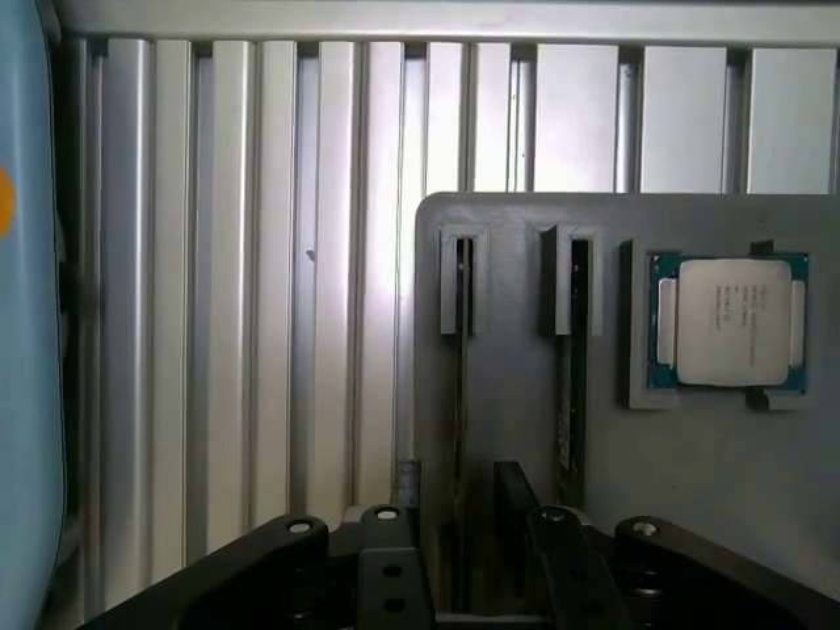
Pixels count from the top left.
Question: In the real world, how wide is the square chip at pixel (733, 322) in cm?
Answer: My estimate is 5.1 centimeters.

Question: How far do you reckon the square chip at pixel (733, 322) is from the grey holder at pixel (708, 498) in cm?
Answer: I get 6.5 centimeters.

Question: the depth at the silver table at pixel (261, 330) in cm?
Answer: It's roughly 19.9 centimeters from the lens.

Question: Estimate how far from the lens the ram at pixel (571, 381) is. Use cm.
Answer: Roughly 17.8 centimeters from the viewpoint.

